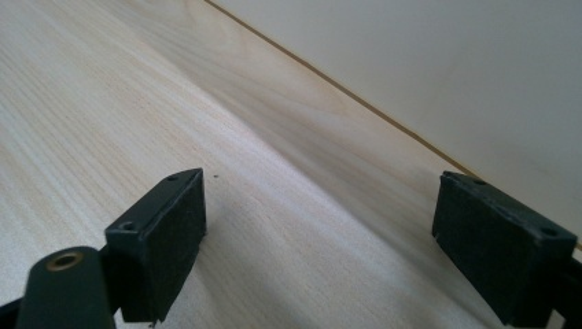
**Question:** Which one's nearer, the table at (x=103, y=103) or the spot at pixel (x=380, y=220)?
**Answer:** The spot at pixel (x=380, y=220).

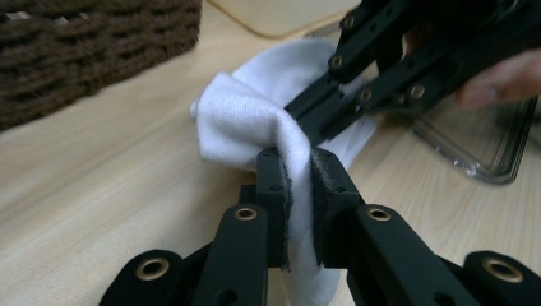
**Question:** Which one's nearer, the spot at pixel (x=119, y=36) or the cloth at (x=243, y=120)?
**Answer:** The cloth at (x=243, y=120).

